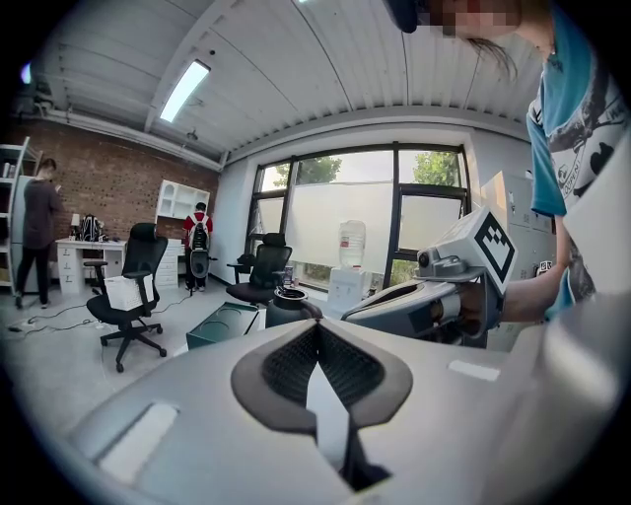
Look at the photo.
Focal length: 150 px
Q: At what distance from the camera does point 368,222 appear (cm)? Reply in plain English.
A: The depth is 185 cm.
Q: Depth of point 324,263 from the viewer (cm)? Reply in plain English.
A: It's 214 cm away.
Q: What's the z-distance of point 285,152 from the camera (cm)? Reply in plain English.
A: I'd say 227 cm.
Q: Please estimate how far point 368,222 lies from point 429,168. In cm, please. Reply in plain English.
A: 110 cm
Q: Point 288,144 is how far from the camera (cm)? Reply in plain English.
A: Roughly 209 cm.
